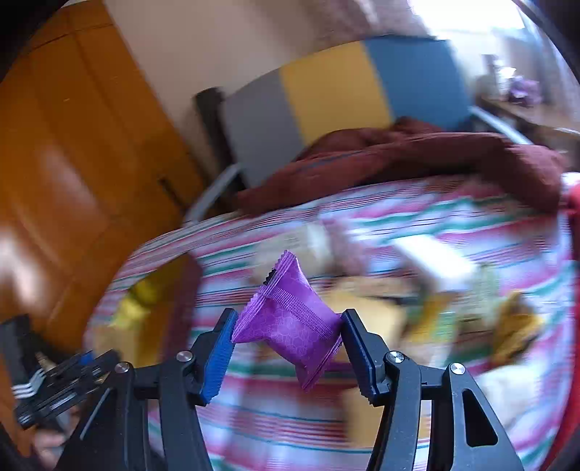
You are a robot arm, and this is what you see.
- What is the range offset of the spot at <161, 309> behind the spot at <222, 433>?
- 9.1 inches
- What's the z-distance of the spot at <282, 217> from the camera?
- 17.5 inches
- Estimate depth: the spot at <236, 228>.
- 19.9 inches
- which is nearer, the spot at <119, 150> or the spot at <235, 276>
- The spot at <235, 276>
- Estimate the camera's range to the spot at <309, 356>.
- 4.4 inches
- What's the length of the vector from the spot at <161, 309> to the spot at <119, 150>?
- 41.8 inches
